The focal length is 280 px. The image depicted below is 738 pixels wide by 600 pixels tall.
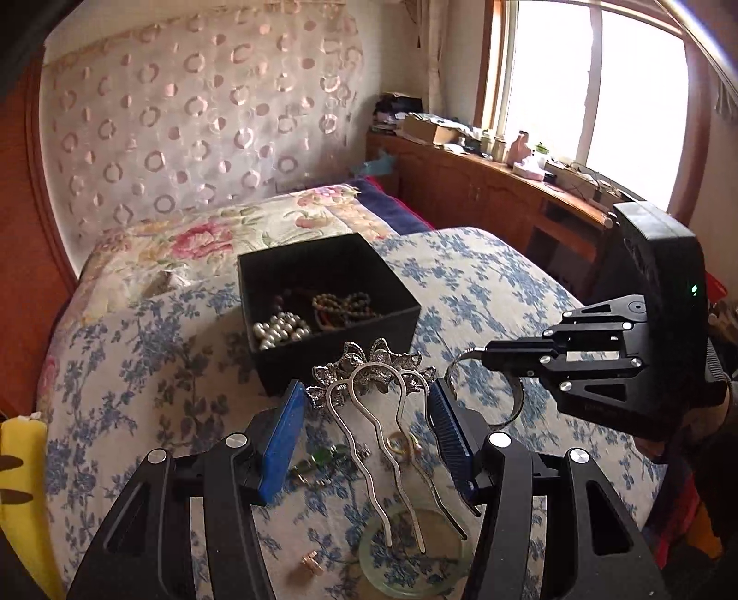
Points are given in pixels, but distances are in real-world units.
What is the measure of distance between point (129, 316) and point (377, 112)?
7.428 ft

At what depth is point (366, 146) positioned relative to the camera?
2.004 m

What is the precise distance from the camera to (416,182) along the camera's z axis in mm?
1727

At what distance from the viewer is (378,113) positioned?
5.977 ft

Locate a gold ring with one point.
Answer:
(399, 443)

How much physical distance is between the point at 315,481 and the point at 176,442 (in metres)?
0.113

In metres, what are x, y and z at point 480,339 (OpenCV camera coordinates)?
(0.113, 0.025, 0.271)

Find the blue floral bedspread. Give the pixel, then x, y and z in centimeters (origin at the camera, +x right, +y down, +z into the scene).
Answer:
(485, 286), at (14.8, -3.5, 33.8)

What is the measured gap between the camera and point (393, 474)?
0.171 m

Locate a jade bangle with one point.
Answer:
[408, 554]

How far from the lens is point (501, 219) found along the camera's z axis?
129.6 cm

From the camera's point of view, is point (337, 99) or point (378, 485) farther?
point (337, 99)

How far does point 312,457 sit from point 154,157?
80.59 inches

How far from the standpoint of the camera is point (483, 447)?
73 mm

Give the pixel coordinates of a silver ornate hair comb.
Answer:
(374, 377)

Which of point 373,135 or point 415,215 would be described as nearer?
point 415,215

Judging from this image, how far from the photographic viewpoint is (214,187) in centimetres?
162.7

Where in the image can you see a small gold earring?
(312, 563)

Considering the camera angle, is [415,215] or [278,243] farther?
[415,215]

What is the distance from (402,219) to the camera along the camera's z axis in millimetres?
1139

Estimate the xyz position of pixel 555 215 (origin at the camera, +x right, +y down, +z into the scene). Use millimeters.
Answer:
(856, -453, 1042)

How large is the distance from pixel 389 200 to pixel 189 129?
4.627ft

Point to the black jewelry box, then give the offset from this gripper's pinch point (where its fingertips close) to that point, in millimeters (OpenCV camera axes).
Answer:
(323, 305), offset (-42, -43, 135)
